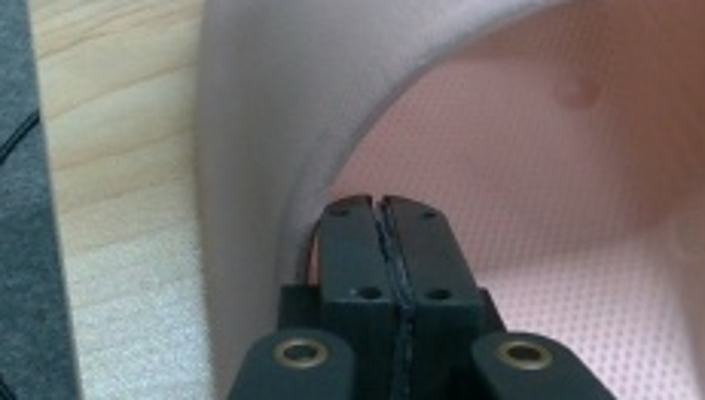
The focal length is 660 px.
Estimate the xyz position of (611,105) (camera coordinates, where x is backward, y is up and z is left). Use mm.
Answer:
(-177, 24, -67)

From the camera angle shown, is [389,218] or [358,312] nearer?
[358,312]

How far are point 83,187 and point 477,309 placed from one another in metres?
0.098

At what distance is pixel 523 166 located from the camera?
17.2 cm

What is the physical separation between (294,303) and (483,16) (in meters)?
0.045

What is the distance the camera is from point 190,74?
0.535ft

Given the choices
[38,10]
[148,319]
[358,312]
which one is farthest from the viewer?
[38,10]

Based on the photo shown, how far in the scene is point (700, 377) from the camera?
6.11 inches

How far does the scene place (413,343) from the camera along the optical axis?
8.2 cm

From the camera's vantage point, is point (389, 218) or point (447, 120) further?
point (447, 120)

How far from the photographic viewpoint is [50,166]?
145mm

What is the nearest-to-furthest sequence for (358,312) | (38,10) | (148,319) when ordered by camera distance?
(358,312) → (148,319) → (38,10)

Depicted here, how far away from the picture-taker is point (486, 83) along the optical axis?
18.0 cm

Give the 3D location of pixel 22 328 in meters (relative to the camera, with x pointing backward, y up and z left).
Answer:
(-0.723, -0.144, 0.372)

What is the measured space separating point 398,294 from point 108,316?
2.85 inches

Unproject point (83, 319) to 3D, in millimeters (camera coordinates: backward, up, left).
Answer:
(-130, -24, 54)

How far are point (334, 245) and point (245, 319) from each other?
48mm

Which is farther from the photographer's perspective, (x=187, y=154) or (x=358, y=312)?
(x=187, y=154)

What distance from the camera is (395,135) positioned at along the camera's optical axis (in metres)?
0.168

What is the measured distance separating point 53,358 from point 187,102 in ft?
2.163

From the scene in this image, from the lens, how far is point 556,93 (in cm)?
18.2

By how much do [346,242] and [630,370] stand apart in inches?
3.58

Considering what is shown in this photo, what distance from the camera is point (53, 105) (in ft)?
0.499
